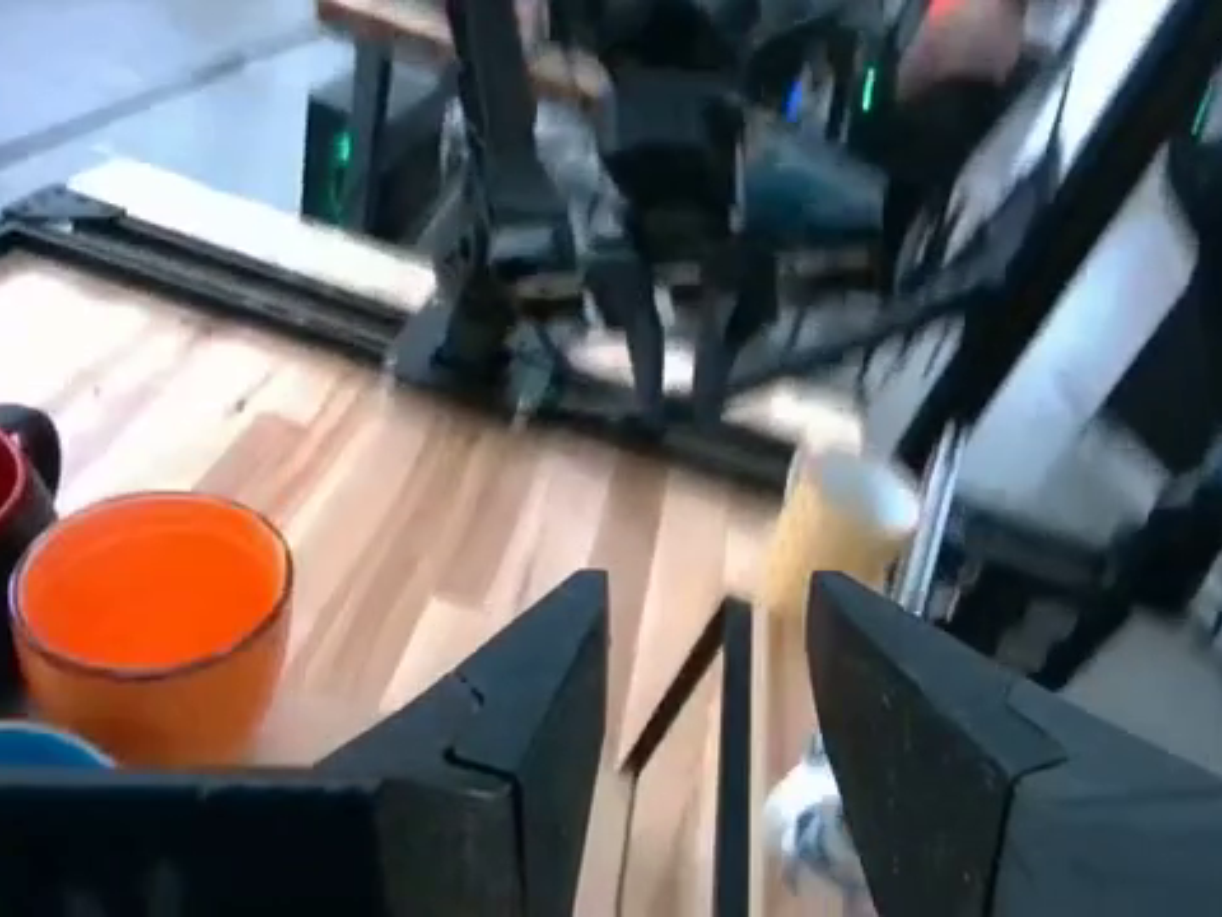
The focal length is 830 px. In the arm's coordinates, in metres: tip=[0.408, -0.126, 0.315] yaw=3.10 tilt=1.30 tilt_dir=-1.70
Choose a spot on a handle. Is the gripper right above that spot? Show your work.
Handle: pixel (36, 421)
Going straight down, the gripper lands: below the picture
Error right in the picture ≈ -0.232 m
Error up in the picture ≈ 0.223 m
Picture right, in the arm's axes = (cos(yaw), sin(yaw)) = (cos(3.10), sin(3.10)) = (-0.999, 0.042)
Picture up, in the arm's axes = (-sin(yaw), cos(yaw)) = (-0.042, -0.999)
Move = error right × picture right + error up × picture up = -0.232 × (-0.999, 0.042) + 0.223 × (-0.042, -0.999) = (0.222, -0.233) m
New position = tip + move = (0.408, -0.126) + (0.222, -0.233) = (0.630, -0.359) m
Length of the move = √(0.222² + (-0.233)²) = 0.322 m
Lined up (within 0.02 m)? 0.322 ≥ 0.02, so no
